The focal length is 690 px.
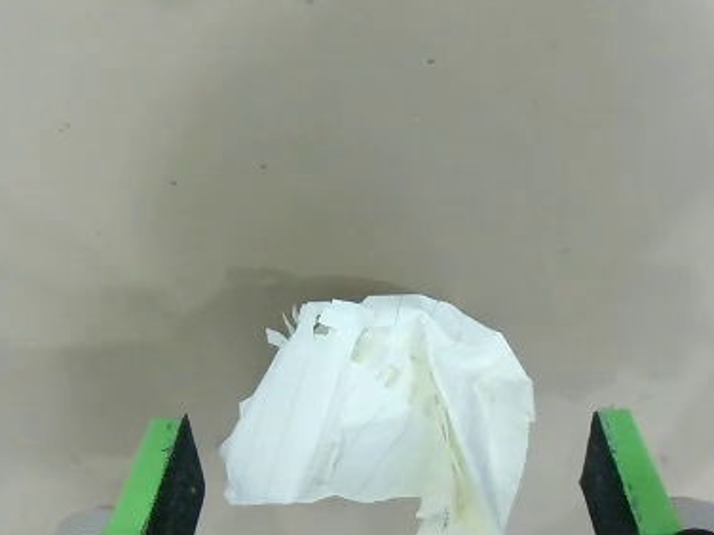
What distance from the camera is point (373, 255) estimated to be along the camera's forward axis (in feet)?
0.49

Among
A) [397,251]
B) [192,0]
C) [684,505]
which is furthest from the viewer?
[397,251]

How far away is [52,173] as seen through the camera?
14.0 cm

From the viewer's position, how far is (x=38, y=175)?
0.14 metres

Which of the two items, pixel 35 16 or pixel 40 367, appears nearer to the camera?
pixel 35 16

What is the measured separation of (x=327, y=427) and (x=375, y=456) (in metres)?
0.01

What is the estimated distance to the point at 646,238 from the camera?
0.484ft

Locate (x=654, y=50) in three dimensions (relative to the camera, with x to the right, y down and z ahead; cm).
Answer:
(6.1, -4.5, 12.8)

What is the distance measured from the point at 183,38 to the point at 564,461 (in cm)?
14.2

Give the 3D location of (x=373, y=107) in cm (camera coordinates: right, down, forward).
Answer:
(0.3, -3.2, 13.4)

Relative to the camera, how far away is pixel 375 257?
0.489 feet

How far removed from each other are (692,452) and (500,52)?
128 mm

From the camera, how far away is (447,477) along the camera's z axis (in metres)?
0.13

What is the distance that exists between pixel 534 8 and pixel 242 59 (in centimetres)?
5.8

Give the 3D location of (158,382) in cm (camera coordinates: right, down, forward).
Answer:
(-4.9, 2.8, 16.4)

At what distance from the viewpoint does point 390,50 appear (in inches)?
5.08

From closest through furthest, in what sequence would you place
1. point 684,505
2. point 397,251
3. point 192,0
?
point 684,505
point 192,0
point 397,251

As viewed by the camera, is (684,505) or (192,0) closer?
(684,505)

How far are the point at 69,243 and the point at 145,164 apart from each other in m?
0.03

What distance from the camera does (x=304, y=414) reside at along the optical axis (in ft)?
0.41

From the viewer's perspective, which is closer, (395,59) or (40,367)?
(395,59)

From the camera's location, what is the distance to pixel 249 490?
12.7cm
